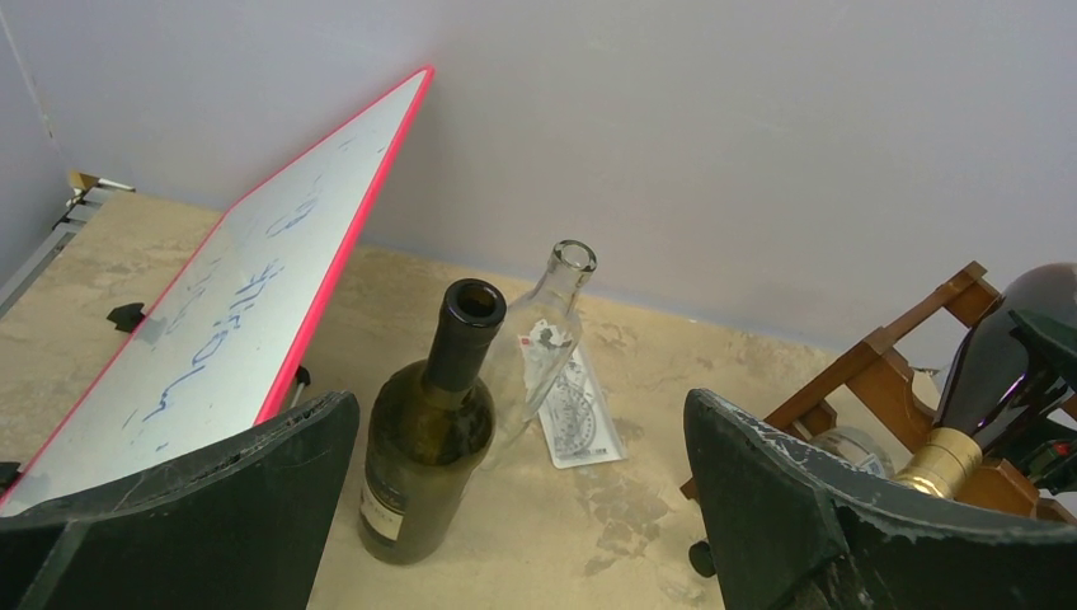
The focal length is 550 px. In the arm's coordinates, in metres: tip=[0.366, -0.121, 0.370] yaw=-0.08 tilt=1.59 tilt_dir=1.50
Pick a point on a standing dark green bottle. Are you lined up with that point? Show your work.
Standing dark green bottle: pixel (424, 445)
Where the gripper would land if it went straight down: below the image
Gap right in the image ≈ -0.011 m
Gap up in the image ≈ 0.072 m
Image right, in the arm's axes = (cos(yaw), sin(yaw)) = (cos(-0.08), sin(-0.08)) = (0.997, -0.080)
Image up, in the arm's axes = (-sin(yaw), cos(yaw)) = (0.080, 0.997)
Move = gap right × image right + gap up × image up = -0.011 × (0.997, -0.080) + 0.072 × (0.080, 0.997) = (-0.005, 0.073) m
Goal = tip + move = (0.366, -0.121) + (-0.005, 0.073) = (0.361, -0.048) m
Distance to move = √((-0.005)² + 0.073²) = 0.073 m
Lined up (within 0.02 m)? 0.073 ≥ 0.02, so no
